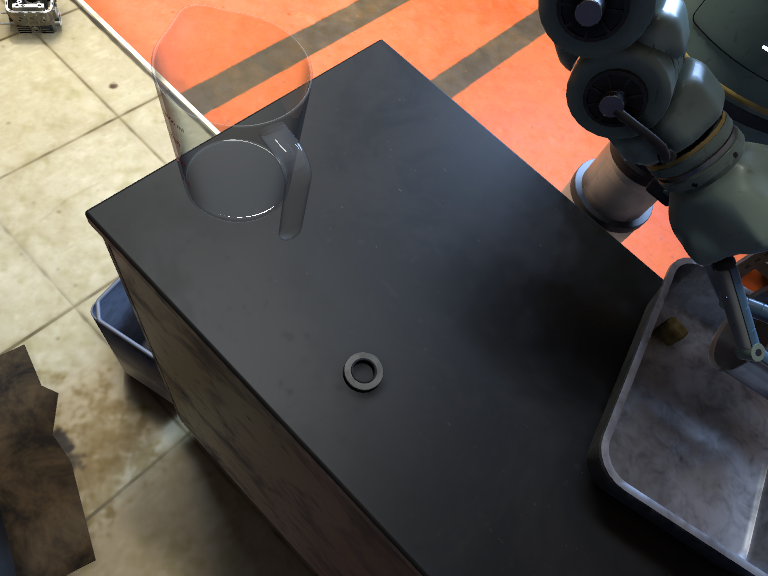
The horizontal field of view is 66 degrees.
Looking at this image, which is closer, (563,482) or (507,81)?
(563,482)

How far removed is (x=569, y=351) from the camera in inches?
22.31

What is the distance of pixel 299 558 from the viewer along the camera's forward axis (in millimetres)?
1210

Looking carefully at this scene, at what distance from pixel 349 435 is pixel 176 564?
0.880 meters

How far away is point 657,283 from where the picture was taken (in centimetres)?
62.5

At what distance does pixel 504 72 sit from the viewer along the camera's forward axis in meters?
1.985

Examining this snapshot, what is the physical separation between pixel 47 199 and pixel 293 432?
50.07 inches

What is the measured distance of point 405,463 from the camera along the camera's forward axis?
0.488 m

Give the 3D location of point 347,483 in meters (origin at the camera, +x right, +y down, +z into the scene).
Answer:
(-0.029, 0.156, 0.472)

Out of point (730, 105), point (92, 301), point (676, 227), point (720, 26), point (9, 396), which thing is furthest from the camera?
point (92, 301)

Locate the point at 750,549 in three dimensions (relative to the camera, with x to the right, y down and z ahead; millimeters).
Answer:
(315, 225, 508)

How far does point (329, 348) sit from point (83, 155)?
4.274ft

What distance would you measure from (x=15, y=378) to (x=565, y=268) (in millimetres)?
1180

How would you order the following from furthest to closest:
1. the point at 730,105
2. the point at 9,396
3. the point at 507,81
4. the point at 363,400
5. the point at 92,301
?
the point at 507,81, the point at 92,301, the point at 9,396, the point at 730,105, the point at 363,400

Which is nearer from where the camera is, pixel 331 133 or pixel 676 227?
pixel 676 227

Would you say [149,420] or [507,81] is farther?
[507,81]

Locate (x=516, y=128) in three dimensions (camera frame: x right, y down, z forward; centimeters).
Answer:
(42.2, -50.8, 188.0)

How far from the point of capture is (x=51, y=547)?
1.129 meters

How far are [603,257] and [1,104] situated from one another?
1.600 metres

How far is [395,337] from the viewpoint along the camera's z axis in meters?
0.537

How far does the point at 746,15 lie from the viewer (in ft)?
1.892

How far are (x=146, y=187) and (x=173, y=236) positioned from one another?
5.9 centimetres

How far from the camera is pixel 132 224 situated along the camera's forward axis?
21.04 inches
